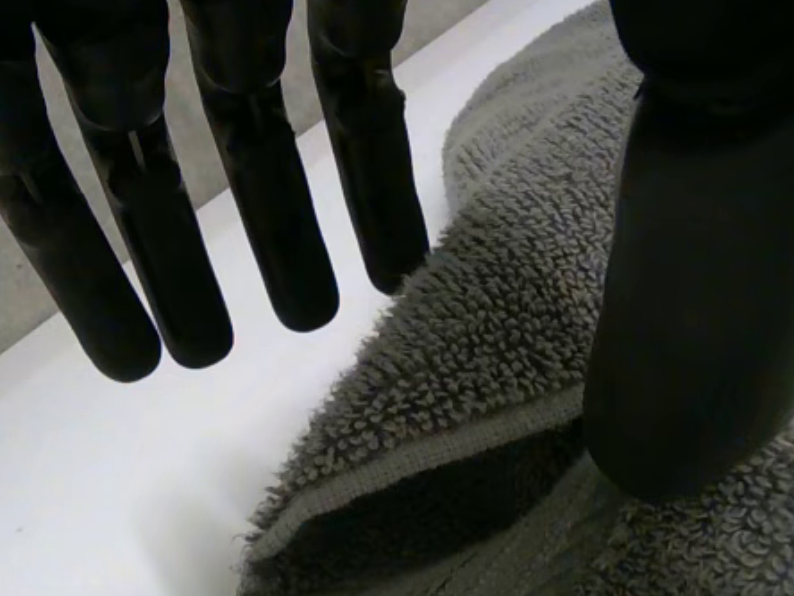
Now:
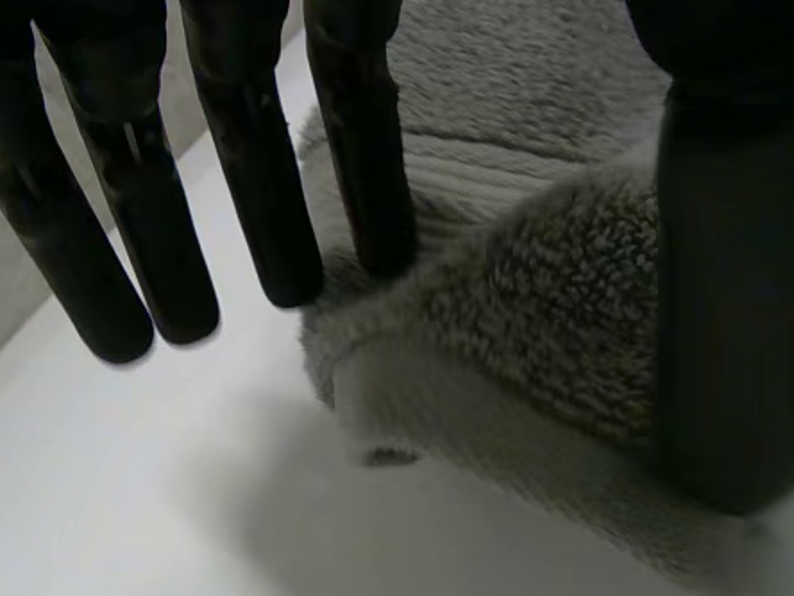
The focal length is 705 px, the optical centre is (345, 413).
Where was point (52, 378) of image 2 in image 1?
[73, 381]
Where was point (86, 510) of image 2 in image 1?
[78, 537]
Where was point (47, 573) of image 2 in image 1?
[27, 594]
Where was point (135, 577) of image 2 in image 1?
out of view
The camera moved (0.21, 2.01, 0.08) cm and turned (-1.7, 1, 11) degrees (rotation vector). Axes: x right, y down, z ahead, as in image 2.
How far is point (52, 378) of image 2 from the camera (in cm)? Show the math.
In image 1: (73, 381)
Lens distortion: small
Without the rotation = (73, 381) rotated by (1.7, -1, -11) degrees = (56, 414)
Disparity in y = 414 - 378 = 36 px
Pixels from centre = 414 - 413 = 1 px
Depth = (focal length · move down - pixels from centre · move ahead) / disparity = (705 · 2.01 - 1 · 0.08) / 36 = (1417.05 - 0.08) / 36 = 1416.97 / 36 = 39.4 cm
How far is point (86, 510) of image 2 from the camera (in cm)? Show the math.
In image 1: (78, 537)
Lens distortion: small
Without the rotation = (78, 537) rotated by (1.7, -1, -11) degrees = (92, 566)
Disparity in y = 566 - 510 = 56 px
Pixels from centre = 566 - 413 = 153 px
Depth = (focal length · move down - pixels from centre · move ahead) / disparity = (705 · 2.01 - 153 · 0.08) / 56 = (1417.05 - 12.24) / 56 = 1404.81 / 56 = 25.1 cm
